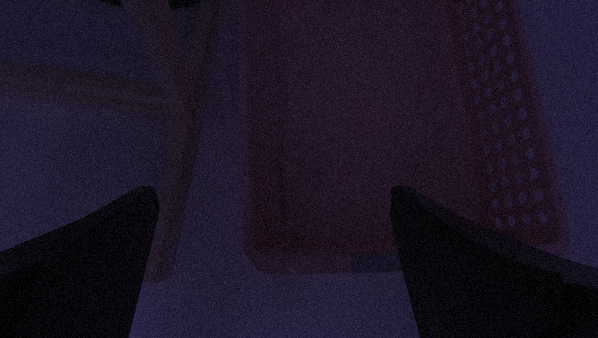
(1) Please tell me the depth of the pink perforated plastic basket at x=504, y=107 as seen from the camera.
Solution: 0.326 metres
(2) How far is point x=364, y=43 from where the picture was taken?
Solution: 0.380 metres
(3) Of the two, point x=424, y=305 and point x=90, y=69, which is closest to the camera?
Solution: point x=424, y=305
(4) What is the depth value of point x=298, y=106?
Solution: 0.358 metres
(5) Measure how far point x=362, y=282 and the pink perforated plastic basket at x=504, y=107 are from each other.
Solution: 0.175 metres
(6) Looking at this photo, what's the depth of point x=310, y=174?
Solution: 0.347 metres
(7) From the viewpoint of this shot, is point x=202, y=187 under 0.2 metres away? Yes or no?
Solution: no
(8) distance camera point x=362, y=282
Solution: 0.335 metres
